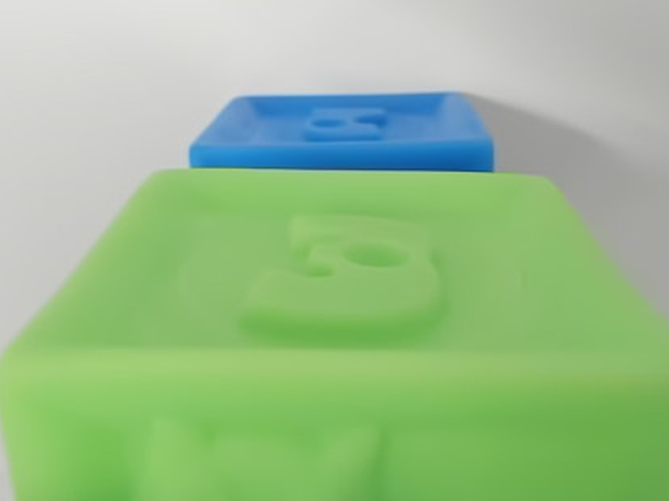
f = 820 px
Q1. Determine the distance from the surface at [86, 47] to the surface at [85, 137]. [cm]
A1. 2.1 cm

Q2. how far away is the surface at [67, 4] from the surface at [445, 148]
[cm]
A2. 9.8 cm

Q3. Out of the surface at [445, 148] and the surface at [85, 137], which is closer in?
A3. the surface at [445, 148]

Q4. From where this photo was taken, how far away is the surface at [86, 47] in cm?
A4. 18.8 cm

Q5. If I drew a straight line from the surface at [642, 149] to the surface at [393, 117], how long would it be in cm?
A5. 6.4 cm

Q6. what is distance of the surface at [642, 149] to the camera
[cm]
A6. 19.1 cm

